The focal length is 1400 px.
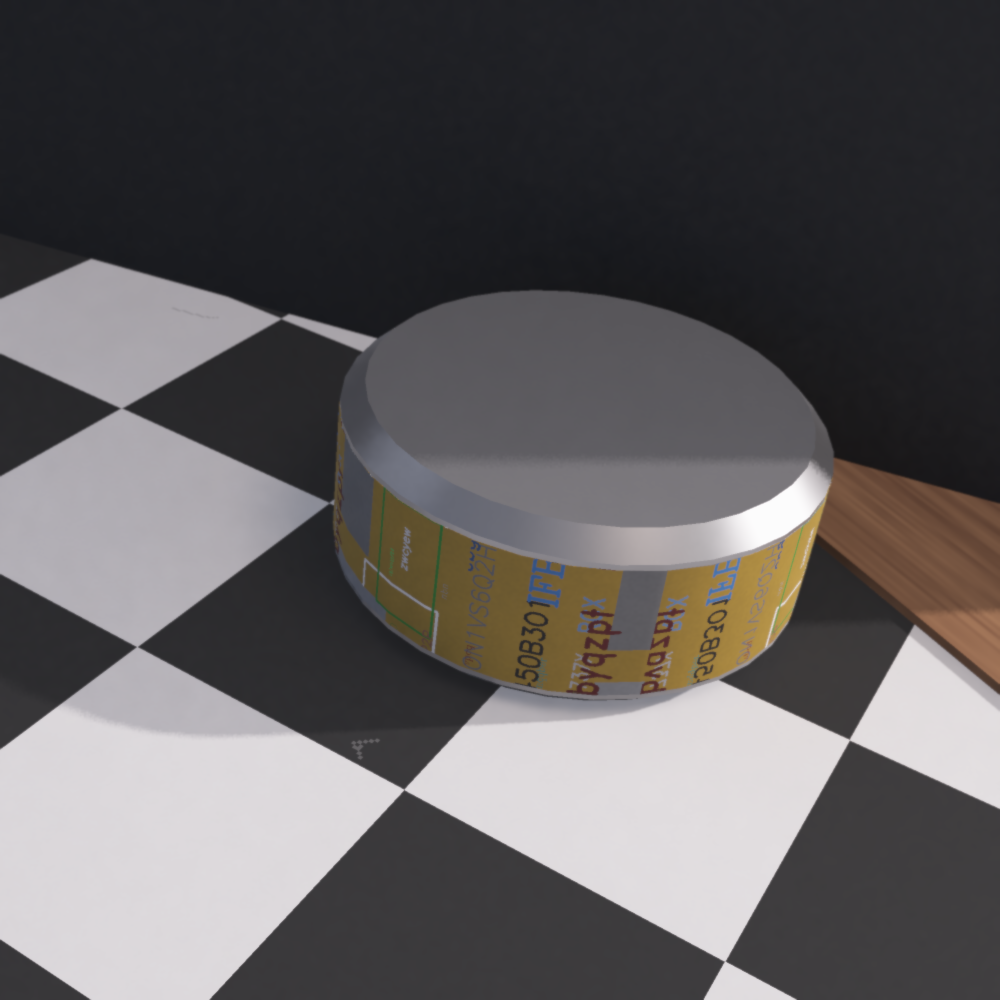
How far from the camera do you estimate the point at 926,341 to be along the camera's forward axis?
0.898 ft

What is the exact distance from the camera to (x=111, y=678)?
21.9 centimetres

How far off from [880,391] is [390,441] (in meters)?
0.114

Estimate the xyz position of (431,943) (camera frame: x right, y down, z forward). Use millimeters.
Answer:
(-9, 59, 185)

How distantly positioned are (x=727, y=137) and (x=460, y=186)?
0.189ft

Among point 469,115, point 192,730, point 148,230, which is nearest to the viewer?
point 192,730

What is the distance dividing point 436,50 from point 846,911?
17.9 centimetres

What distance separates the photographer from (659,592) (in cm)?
21.0

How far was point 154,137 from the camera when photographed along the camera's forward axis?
1.022 ft

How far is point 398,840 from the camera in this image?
19.9cm

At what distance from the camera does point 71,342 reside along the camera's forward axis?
0.302 meters

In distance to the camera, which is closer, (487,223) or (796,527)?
(796,527)

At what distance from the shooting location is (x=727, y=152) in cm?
26.8

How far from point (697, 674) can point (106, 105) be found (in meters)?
0.188

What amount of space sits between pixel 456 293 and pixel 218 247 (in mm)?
59

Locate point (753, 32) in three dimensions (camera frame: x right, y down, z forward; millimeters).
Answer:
(46, -85, 255)

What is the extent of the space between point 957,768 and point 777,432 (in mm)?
61

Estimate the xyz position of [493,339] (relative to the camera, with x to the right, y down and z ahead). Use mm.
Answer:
(-1, -29, 250)

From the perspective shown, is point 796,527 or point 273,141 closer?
point 796,527

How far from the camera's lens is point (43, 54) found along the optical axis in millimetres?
310

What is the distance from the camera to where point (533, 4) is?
0.266m

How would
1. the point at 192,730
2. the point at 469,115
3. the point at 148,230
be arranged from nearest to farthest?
the point at 192,730, the point at 469,115, the point at 148,230
